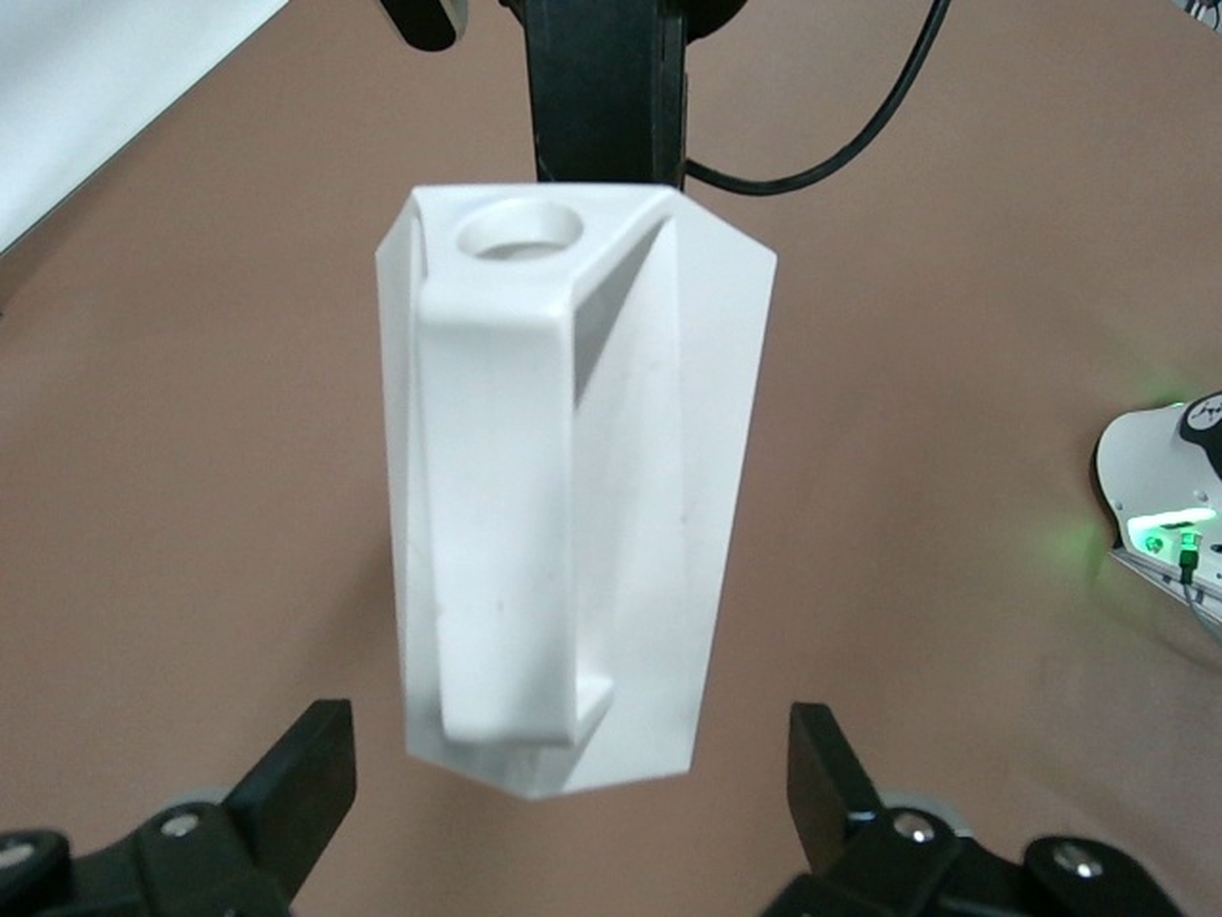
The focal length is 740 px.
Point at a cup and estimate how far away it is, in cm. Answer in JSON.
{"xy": [573, 478], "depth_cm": 14.9}
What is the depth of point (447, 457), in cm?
14.5
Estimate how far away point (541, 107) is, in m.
0.23
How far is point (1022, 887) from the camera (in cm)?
9.8
